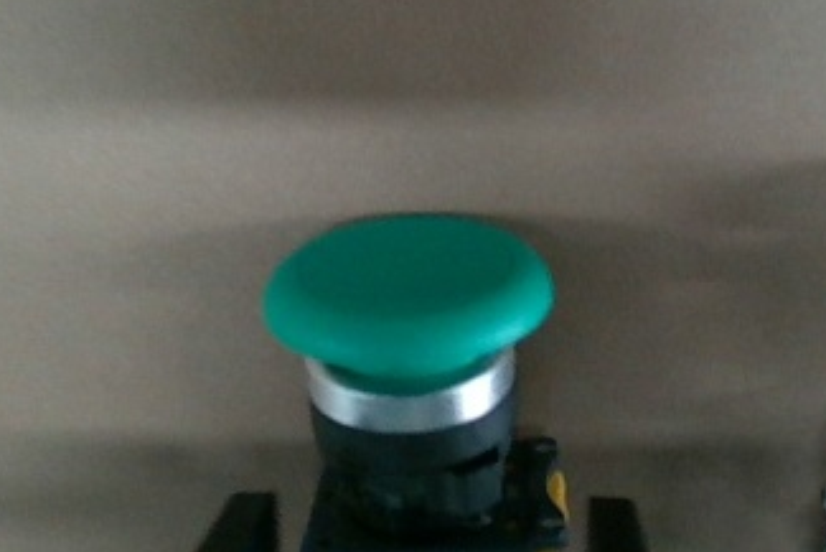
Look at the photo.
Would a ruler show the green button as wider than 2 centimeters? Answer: yes
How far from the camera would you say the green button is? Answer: about 12.9 centimeters
